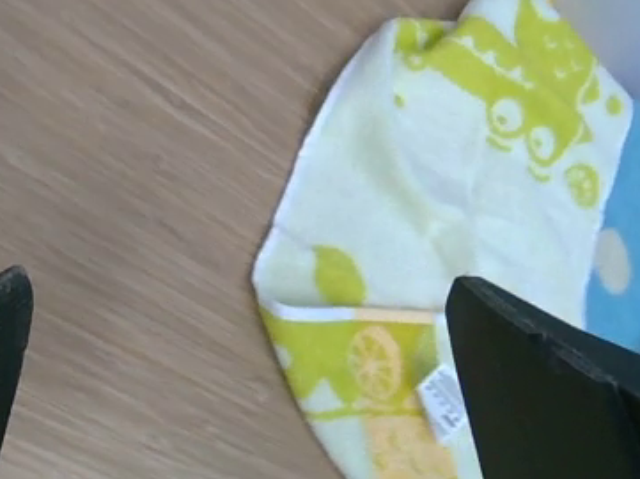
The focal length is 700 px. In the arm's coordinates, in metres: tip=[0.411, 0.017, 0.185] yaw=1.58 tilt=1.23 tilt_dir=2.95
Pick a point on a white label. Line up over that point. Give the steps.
White label: at (442, 398)
Going straight down, the gripper lands at: (50, 350)
Error right in the image ≈ 0.198 m
Error up in the image ≈ -0.018 m
Image right, in the arm's axes = (cos(yaw), sin(yaw)) = (cos(1.58), sin(1.58)) = (-0.009, 1.000)
Image up, in the arm's axes = (-sin(yaw), cos(yaw)) = (-1.000, -0.009)
Move = error right × image right + error up × image up = 0.198 × (-0.009, 1.000) + (-0.018) × (-1.000, -0.009) = (0.016, 0.198) m
Goal = tip + move = (0.411, 0.017) + (0.016, 0.198) = (0.427, 0.215) m
Length of the move = √(0.016² + 0.198²) = 0.199 m
Lined up before the move (within 0.02 m)? 0.199 ≥ 0.02, so no
